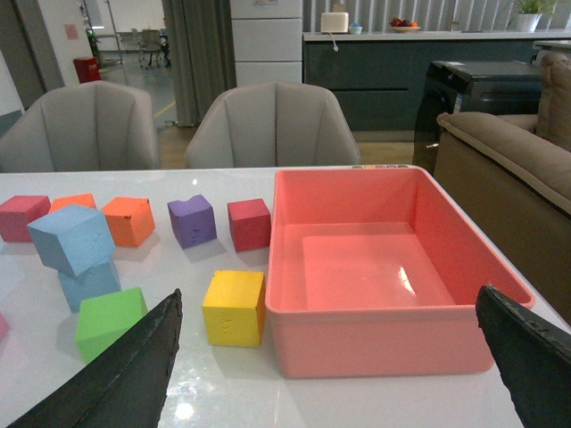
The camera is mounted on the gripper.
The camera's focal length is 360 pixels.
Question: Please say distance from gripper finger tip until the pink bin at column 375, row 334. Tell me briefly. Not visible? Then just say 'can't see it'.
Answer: About 26.0cm.

